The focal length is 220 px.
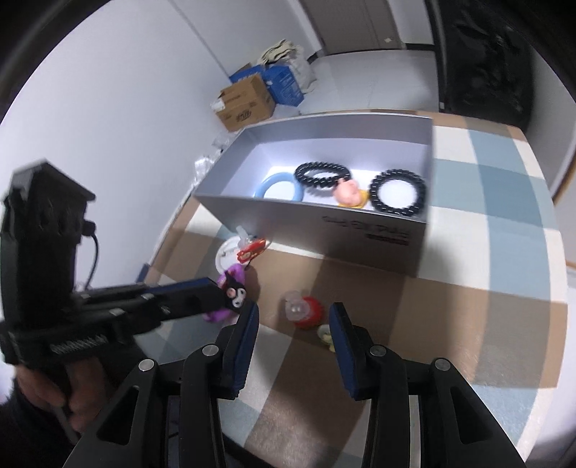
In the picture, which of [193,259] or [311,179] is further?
[193,259]

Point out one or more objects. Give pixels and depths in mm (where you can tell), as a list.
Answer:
- blue ring (279, 185)
- round cartoon badge (236, 292): 148 mm
- grey box (324, 230): 134 mm
- red charm (250, 248): 186 mm

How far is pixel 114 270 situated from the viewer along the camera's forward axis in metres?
0.742

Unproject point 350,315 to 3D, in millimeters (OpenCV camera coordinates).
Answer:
(37, 43, 141)

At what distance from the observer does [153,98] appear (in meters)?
0.694

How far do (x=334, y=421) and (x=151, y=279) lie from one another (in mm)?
264

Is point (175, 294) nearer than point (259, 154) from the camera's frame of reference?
Yes

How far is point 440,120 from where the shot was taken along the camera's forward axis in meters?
0.188

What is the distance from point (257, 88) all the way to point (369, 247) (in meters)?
1.105

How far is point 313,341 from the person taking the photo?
0.464 ft

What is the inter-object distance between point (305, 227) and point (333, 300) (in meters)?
0.054

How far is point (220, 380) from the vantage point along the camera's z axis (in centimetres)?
6.5

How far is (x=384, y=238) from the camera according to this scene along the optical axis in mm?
110

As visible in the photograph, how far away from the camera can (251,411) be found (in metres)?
0.129

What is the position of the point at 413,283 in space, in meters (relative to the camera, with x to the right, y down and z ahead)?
(0.080, 0.022, 0.132)

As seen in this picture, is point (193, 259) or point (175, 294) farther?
point (193, 259)

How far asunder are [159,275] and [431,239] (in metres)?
0.292

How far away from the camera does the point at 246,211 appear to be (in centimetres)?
15.9
